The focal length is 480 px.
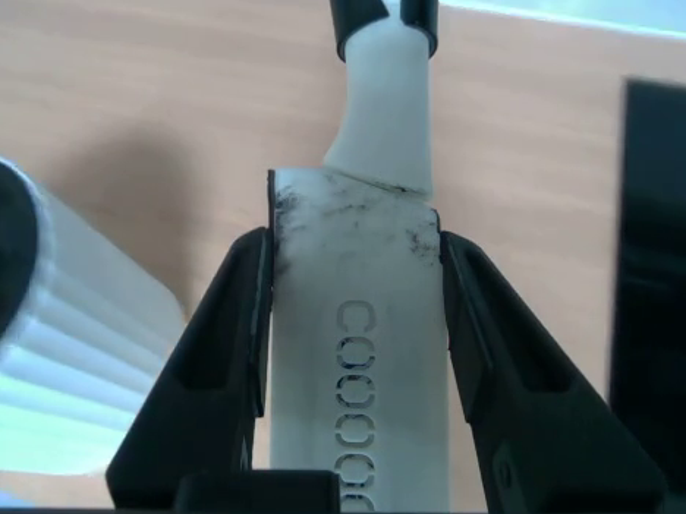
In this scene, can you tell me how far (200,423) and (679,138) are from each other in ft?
1.845

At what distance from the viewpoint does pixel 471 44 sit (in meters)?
0.548

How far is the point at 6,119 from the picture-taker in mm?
519

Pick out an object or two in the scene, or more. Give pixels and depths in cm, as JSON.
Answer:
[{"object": "knife", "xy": [383, 114], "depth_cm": 13.1}]

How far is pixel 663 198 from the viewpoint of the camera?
45.9 cm

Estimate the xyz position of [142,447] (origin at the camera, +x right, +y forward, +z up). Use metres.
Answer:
(-0.029, 0.069, -0.028)

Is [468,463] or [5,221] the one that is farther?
[468,463]

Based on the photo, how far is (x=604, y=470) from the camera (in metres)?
0.068

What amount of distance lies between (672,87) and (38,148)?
2.199 feet

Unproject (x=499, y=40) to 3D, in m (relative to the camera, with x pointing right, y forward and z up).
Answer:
(0.175, 0.550, 0.244)

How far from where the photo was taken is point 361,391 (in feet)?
0.380

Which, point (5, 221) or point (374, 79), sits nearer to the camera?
point (374, 79)

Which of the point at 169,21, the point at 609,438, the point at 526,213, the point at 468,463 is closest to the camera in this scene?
the point at 609,438

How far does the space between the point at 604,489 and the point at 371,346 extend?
6.0 centimetres

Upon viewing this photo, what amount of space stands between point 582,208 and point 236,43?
0.416m

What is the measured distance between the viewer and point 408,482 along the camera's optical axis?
0.113m

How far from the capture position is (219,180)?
1.550 feet

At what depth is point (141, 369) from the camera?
30.1 centimetres
